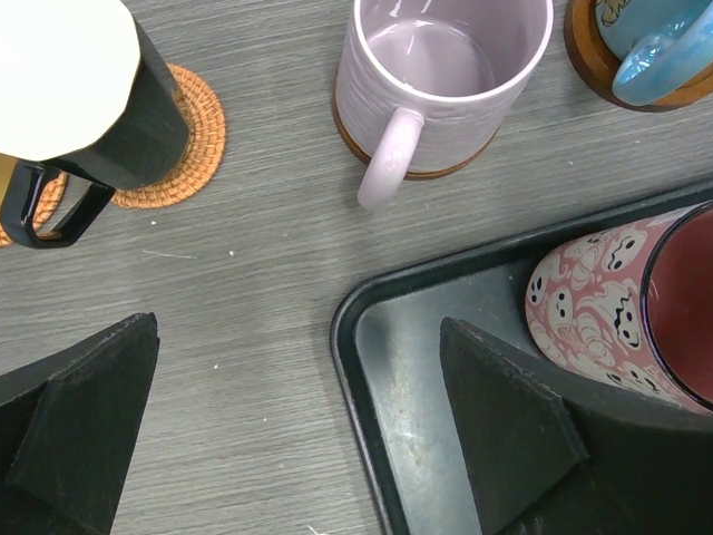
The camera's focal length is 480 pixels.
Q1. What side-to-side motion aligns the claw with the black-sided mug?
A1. Should be 98 mm to the left.

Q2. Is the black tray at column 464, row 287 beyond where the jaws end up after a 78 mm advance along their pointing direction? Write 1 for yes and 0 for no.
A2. 1

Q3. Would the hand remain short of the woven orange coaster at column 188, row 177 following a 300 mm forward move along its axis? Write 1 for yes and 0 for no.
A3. 0

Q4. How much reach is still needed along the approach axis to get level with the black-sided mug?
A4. About 105 mm, forward only.

